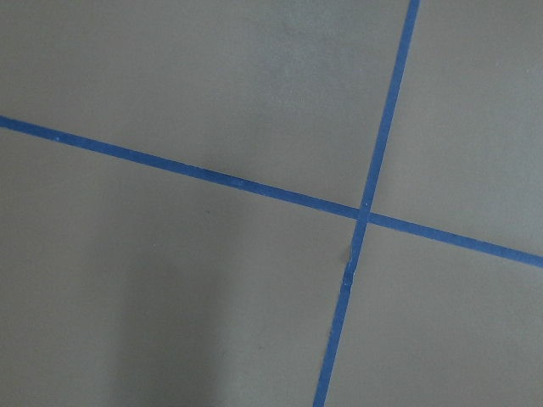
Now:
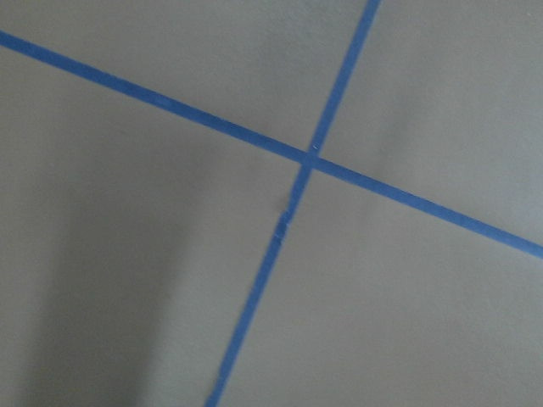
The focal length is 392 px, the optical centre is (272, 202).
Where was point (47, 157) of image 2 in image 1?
[149, 239]
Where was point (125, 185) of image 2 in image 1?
[213, 255]
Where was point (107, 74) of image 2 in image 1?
[191, 166]
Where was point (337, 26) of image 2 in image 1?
[371, 104]
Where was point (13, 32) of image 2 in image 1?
[116, 143]
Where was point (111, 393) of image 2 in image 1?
out of view
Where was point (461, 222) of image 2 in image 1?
[503, 253]
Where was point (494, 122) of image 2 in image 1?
[516, 164]
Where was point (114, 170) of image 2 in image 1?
[204, 243]
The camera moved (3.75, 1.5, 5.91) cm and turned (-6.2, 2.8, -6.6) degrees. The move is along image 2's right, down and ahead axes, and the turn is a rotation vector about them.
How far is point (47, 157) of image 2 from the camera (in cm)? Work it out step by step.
In image 1: (149, 239)
Lens distortion: small
Without the rotation = (149, 239) rotated by (6.2, -2.8, 6.6) degrees = (127, 181)
Shift in x = 127 - 47 = 80 px
Pixels from centre = 127 - 272 = -145 px
Depth = (focal length * move right - pixels from centre * move ahead) / shift = (392 * 3.75 - (-145) * 5.91) / 80 = (1470 - (-856.95)) / 80 = 2326.95 / 80 = 29.1 cm
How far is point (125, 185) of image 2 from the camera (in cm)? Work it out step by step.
In image 1: (213, 255)
Lens distortion: small
Without the rotation = (213, 255) rotated by (6.2, -2.8, 6.6) degrees = (191, 204)
Shift in x = 191 - 125 = 66 px
Pixels from centre = 191 - 272 = -81 px
Depth = (focal length * move right - pixels from centre * move ahead) / shift = (392 * 3.75 - (-81) * 5.91) / 66 = (1470 - (-478.71)) / 66 = 1948.71 / 66 = 29.5 cm
